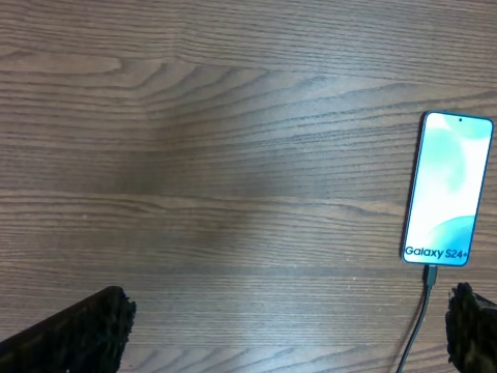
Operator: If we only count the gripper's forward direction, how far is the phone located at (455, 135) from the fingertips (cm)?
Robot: 25.5 cm.
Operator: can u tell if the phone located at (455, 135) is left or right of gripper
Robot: Right.
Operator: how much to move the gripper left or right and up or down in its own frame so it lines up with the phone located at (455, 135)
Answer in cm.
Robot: Right: 16.2 cm; down: 2.9 cm.
